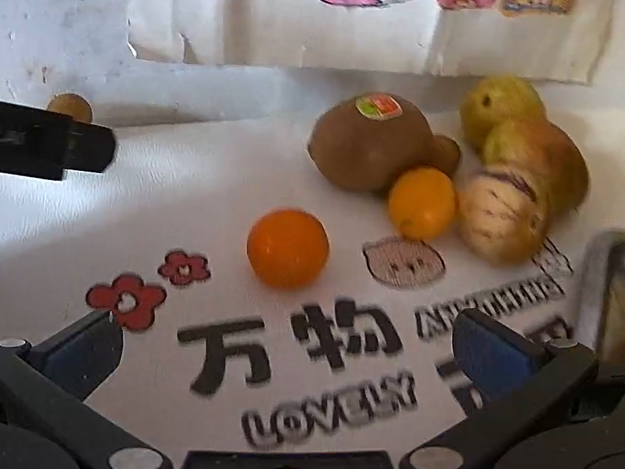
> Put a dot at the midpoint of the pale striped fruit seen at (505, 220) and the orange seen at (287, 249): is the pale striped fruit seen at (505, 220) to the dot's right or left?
right
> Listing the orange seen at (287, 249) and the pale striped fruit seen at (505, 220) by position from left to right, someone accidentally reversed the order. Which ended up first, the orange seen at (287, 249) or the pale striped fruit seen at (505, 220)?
the pale striped fruit
